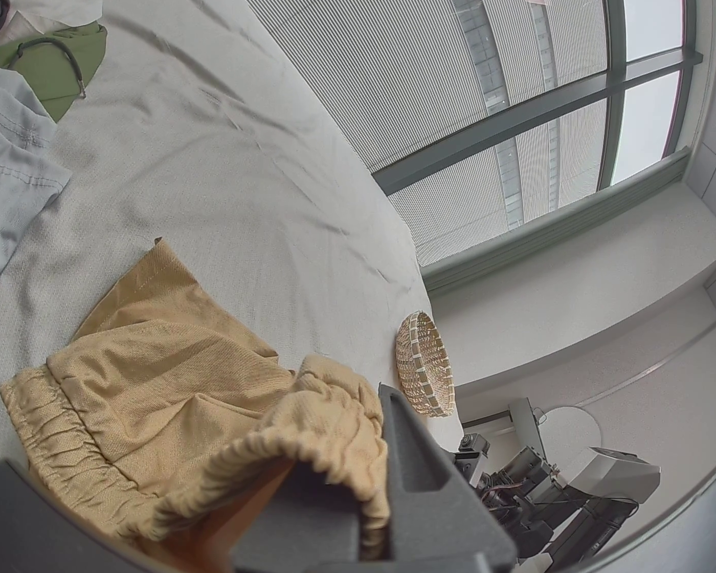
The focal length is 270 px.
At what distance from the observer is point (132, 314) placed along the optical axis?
160 millimetres

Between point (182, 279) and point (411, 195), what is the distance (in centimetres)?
146.9

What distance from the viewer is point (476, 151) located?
3.980 feet

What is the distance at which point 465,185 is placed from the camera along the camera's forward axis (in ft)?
4.794

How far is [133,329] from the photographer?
0.493 feet

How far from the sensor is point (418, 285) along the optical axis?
1286 mm

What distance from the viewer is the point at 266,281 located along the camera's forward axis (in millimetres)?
340

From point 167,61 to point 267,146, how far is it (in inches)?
8.78

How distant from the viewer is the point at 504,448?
2.016m

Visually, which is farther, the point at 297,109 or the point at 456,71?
the point at 456,71

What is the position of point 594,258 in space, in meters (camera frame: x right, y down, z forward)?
(1.837, -0.162, 1.614)

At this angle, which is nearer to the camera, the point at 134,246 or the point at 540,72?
the point at 134,246

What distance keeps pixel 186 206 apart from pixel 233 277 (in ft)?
0.313

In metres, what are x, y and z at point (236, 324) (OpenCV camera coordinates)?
(-0.116, 0.038, 0.243)

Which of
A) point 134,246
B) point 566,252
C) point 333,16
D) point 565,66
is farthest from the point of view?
point 566,252

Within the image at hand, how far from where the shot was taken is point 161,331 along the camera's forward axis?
160 millimetres

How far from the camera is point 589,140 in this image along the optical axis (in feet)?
4.004

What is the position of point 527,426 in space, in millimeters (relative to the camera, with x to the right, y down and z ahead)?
(1319, 1155, 1776)

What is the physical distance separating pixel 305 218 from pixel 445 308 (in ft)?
6.187

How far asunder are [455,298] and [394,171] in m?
1.218

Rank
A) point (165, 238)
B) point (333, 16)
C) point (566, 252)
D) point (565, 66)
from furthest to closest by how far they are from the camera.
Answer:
point (566, 252) → point (565, 66) → point (333, 16) → point (165, 238)

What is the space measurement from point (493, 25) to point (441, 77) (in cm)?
36.9

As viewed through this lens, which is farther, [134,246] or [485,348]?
[485,348]
